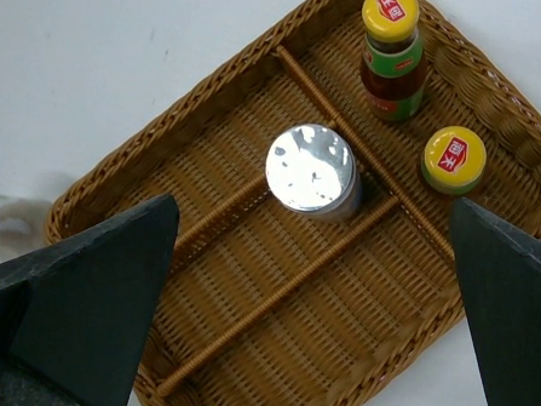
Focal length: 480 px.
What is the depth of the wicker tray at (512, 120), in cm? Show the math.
Actual size ~ 29.1 cm
Edges: (195, 87), (418, 357)
Apparent size = sqrt((418 - 195)**2 + (357 - 87)**2) = 350 px
Distance from the camera = focal length * actual size / apparent size = 480 * 29.1 / 350 = 39.9 cm
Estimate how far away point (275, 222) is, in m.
0.450
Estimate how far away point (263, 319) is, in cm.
43.0
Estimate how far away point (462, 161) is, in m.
0.259
